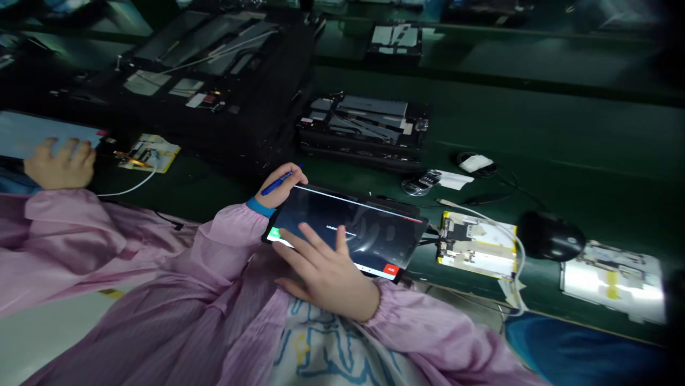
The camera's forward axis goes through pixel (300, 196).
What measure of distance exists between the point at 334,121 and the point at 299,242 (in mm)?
310

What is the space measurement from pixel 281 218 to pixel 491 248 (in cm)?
39.1

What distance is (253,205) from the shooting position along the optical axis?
11.64 inches

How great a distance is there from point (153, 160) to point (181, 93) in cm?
33.7

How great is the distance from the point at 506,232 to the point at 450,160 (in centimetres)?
21.2

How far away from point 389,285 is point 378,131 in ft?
1.10

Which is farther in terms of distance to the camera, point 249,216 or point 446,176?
point 446,176

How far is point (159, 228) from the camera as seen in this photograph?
0.55m

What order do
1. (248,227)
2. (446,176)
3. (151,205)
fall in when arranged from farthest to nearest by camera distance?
(151,205)
(446,176)
(248,227)

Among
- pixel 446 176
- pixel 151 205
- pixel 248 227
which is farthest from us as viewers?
pixel 151 205

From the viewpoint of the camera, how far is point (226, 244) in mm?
278

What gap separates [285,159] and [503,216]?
453mm

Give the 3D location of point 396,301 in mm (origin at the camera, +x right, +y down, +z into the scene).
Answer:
(116, 169, 209)

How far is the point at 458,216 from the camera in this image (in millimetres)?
335

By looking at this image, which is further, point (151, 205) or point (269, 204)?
point (151, 205)

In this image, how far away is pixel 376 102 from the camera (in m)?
0.36

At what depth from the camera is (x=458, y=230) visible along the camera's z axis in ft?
1.06

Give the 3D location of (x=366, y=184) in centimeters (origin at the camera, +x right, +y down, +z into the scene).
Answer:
(14.1, -3.1, 37.0)

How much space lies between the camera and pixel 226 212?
0.29 metres

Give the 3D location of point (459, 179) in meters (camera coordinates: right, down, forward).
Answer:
(0.315, -0.043, 0.341)

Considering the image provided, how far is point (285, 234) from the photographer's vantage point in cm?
23.3

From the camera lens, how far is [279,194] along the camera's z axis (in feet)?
0.92
